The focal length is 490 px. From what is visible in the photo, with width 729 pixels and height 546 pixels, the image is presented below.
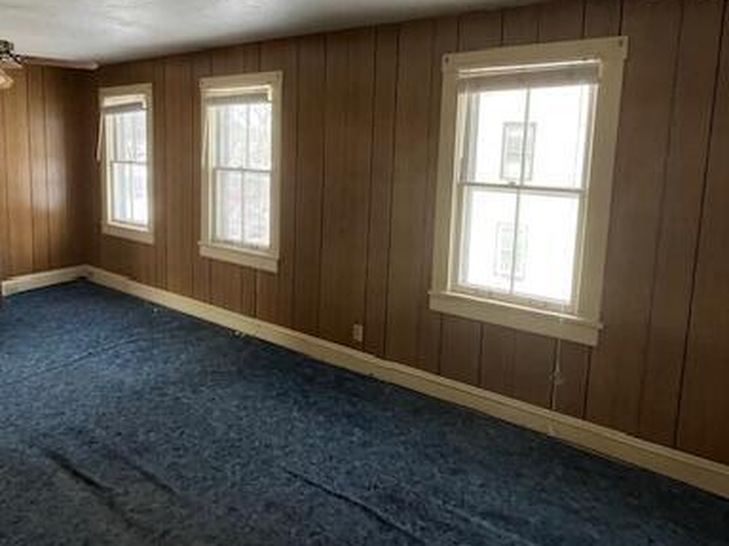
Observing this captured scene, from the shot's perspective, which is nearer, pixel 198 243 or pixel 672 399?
pixel 672 399

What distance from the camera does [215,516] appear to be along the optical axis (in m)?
2.26

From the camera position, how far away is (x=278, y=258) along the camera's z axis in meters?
4.01

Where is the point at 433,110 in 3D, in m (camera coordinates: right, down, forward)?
(0.43, -1.06, 3.12)

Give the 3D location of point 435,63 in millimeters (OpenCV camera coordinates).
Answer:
(441, -1343, 3051)

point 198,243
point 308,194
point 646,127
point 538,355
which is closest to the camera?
point 646,127

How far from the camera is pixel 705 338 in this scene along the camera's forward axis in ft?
8.94

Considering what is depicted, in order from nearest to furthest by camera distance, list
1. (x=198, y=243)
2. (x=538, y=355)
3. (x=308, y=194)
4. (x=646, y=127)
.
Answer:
1. (x=646, y=127)
2. (x=538, y=355)
3. (x=308, y=194)
4. (x=198, y=243)

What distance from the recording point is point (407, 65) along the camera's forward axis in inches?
124

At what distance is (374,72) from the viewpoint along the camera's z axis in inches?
129

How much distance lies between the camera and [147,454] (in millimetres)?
2624

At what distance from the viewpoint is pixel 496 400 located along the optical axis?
3291 mm

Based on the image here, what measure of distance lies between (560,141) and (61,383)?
349 cm

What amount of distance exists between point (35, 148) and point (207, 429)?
3923mm

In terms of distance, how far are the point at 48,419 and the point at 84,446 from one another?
403 millimetres

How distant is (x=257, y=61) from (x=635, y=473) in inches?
142

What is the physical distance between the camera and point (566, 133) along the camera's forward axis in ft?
9.31

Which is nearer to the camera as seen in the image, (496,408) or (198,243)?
(496,408)

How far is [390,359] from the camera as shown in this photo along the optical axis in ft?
12.0

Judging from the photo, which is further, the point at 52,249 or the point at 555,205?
the point at 52,249

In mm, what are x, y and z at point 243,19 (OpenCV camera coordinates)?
(-806, -1698, 3022)

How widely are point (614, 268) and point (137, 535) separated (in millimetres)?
2624

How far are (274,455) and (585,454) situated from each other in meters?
1.68
